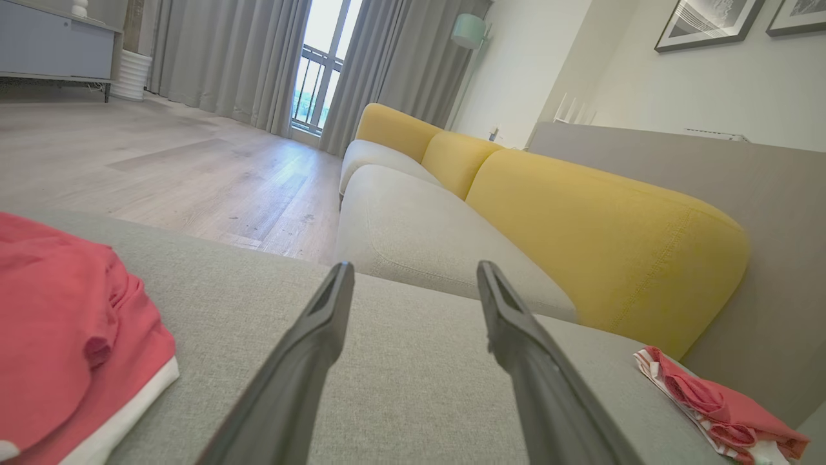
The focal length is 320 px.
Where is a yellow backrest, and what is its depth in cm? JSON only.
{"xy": [641, 250], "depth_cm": 71.7}
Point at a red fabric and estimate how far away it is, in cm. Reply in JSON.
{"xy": [87, 343], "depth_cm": 14.9}
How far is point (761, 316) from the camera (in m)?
0.703
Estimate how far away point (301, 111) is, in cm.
345.6
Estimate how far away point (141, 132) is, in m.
1.785
